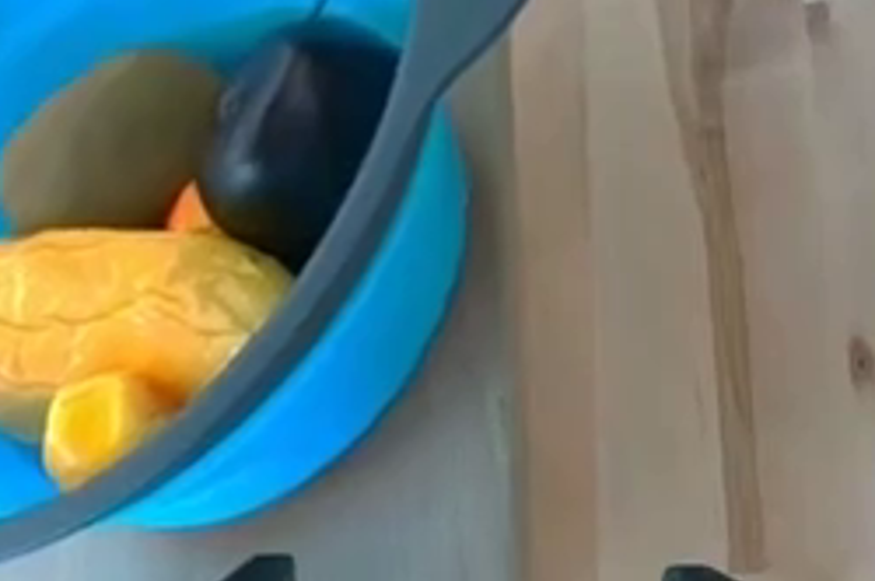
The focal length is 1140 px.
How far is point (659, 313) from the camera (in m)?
0.415
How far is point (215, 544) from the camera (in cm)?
28.3
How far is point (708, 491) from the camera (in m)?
0.381
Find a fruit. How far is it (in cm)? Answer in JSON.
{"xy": [309, 85], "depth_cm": 25.4}
